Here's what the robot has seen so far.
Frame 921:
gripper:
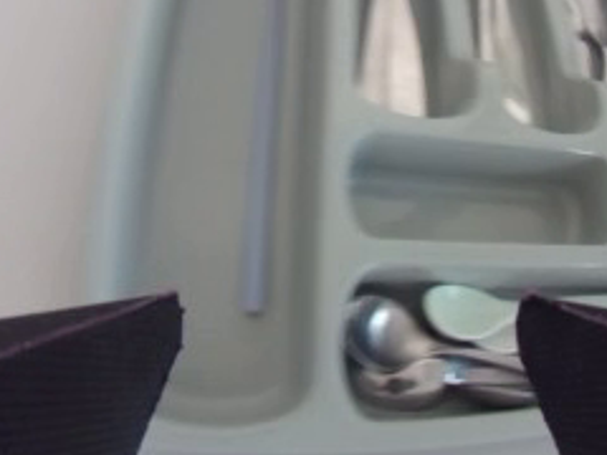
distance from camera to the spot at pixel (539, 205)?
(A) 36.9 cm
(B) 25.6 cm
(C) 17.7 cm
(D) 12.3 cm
(B) 25.6 cm
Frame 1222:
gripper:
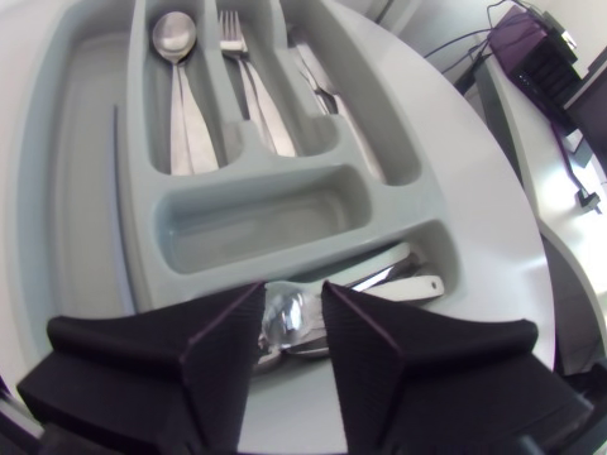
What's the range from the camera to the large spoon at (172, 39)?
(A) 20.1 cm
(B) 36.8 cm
(A) 20.1 cm
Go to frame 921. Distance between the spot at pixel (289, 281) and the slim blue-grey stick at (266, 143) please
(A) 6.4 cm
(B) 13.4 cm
(A) 6.4 cm
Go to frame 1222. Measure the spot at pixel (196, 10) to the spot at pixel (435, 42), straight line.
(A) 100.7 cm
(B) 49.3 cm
(A) 100.7 cm
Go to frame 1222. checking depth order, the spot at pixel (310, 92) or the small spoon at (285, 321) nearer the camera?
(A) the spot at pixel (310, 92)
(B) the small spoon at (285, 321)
(B) the small spoon at (285, 321)
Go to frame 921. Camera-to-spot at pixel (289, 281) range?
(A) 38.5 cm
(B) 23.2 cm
(B) 23.2 cm
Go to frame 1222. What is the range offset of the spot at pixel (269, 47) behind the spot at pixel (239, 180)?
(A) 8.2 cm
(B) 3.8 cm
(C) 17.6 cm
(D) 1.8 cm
(A) 8.2 cm
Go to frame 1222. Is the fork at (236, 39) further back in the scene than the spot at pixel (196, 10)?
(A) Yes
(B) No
(A) Yes
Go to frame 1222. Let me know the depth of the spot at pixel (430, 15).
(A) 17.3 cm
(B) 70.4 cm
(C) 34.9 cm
(B) 70.4 cm
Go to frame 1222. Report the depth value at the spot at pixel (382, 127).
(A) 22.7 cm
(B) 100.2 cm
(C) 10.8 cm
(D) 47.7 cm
(A) 22.7 cm
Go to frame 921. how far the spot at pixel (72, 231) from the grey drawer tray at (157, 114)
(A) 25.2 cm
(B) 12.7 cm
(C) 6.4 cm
(C) 6.4 cm
